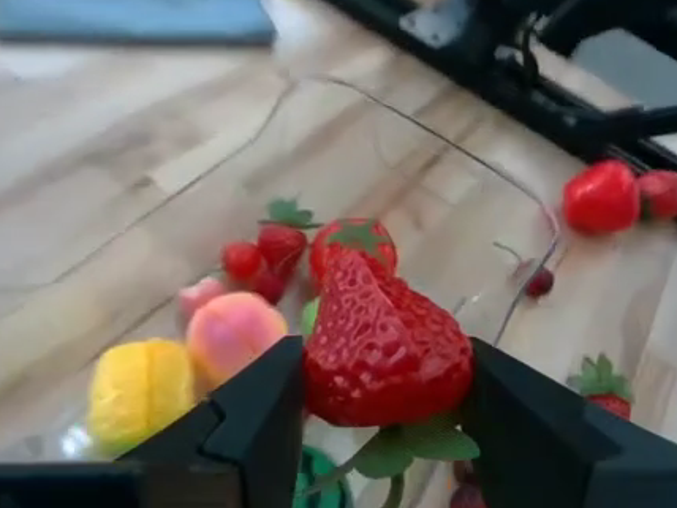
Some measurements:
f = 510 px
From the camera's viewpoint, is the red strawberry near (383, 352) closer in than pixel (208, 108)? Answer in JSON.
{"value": true}
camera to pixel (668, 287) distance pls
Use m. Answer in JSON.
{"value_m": 0.427}
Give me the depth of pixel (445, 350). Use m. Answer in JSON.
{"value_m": 0.095}
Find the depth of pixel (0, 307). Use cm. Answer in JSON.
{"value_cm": 27.9}
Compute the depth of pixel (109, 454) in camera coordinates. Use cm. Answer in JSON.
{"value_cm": 22.0}
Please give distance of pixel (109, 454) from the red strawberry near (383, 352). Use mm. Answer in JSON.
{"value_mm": 181}
